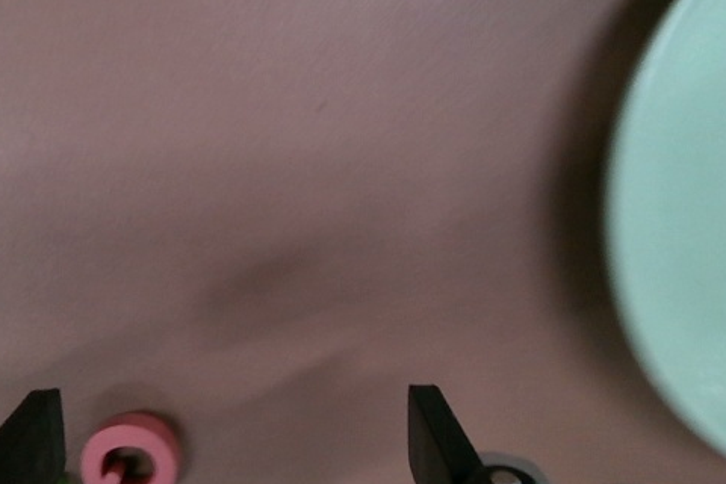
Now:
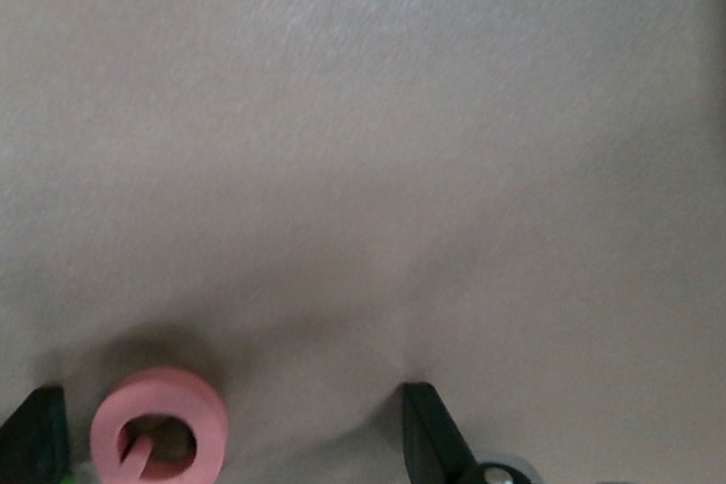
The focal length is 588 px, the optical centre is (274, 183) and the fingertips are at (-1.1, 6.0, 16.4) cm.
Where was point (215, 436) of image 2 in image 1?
[171, 464]
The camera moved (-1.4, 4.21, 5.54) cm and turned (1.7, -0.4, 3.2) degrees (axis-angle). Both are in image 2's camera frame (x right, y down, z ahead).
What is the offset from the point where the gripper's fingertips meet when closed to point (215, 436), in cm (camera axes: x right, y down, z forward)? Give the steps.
Same point in image 1: (171, 464)
Lens distortion: small
Corrected for the turn = (171, 464) rotated by (-1.7, 0.4, -3.2) degrees = (190, 491)
Parallax in y = 491 - 436 = 55 px
Pixels from centre = 491 - 183 = 308 px
Depth = (focal length * move down - pixels from centre * move ahead) / parallax = (588 * 4.21 - 308 * 5.54) / 55 = (2475.48 - 1706.32) / 55 = 769.16 / 55 = 14.0 cm
Right of the camera = (x - centre x) * depth / focal length = (215 - 274) * 14.0 / 588 = -1.4 cm
Down from the camera = (y - centre y) * depth / focal length = (436 - 183) * 14.0 / 588 = 6.0 cm
From the fingertips = (right, down, depth) - fingertips = (-1.4, 6.0, 14.0) - (-1.1, 6.0, 16.4) = (-0.3, 0.0, -2.4) cm
Would closing now pinch that exact spot? yes
